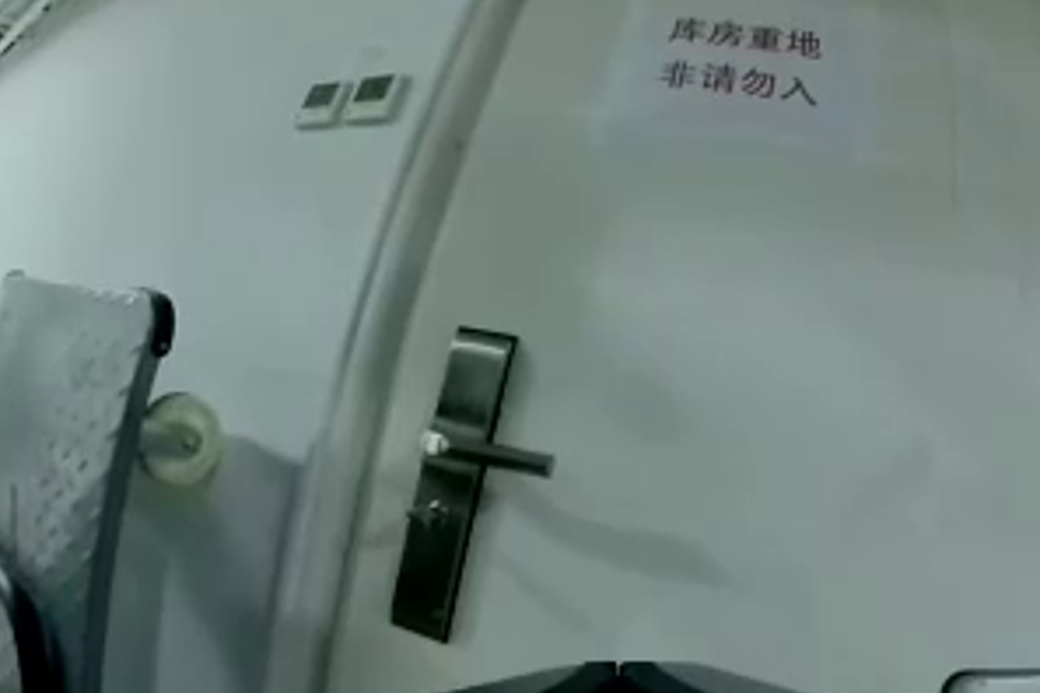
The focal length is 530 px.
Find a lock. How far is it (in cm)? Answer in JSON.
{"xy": [453, 484], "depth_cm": 52.2}
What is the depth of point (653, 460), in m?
0.499
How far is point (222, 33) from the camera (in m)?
0.846
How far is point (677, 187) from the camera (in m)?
0.537
